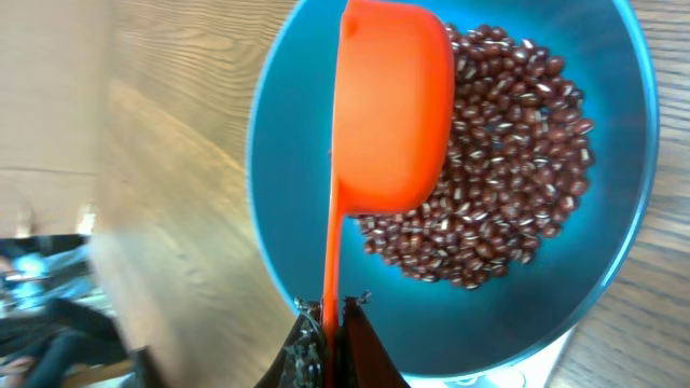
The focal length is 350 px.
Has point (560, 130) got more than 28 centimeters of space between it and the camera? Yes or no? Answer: No
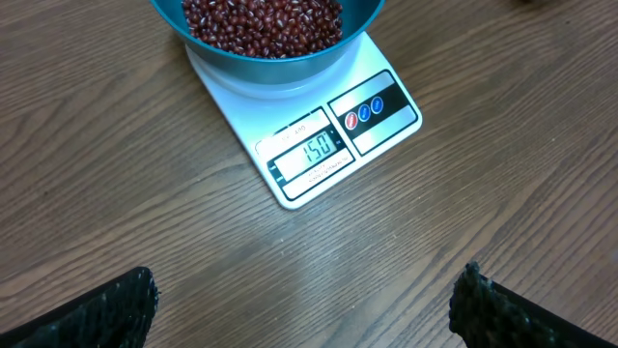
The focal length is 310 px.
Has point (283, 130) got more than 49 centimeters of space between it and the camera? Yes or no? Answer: No
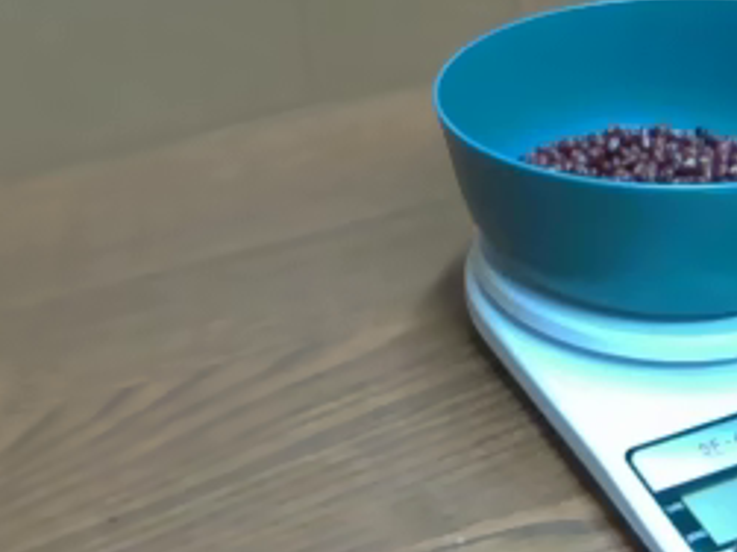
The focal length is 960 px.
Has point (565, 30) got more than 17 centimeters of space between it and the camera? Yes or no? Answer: Yes
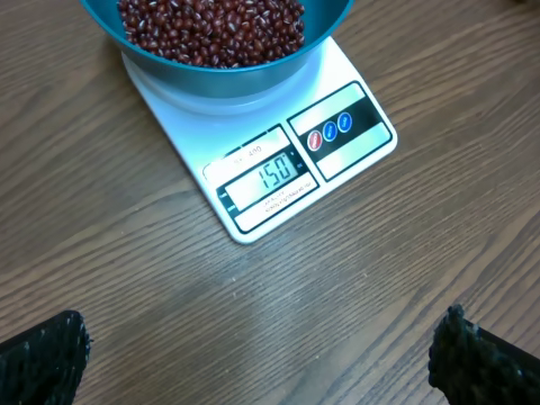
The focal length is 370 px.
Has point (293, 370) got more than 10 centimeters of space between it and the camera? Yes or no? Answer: Yes
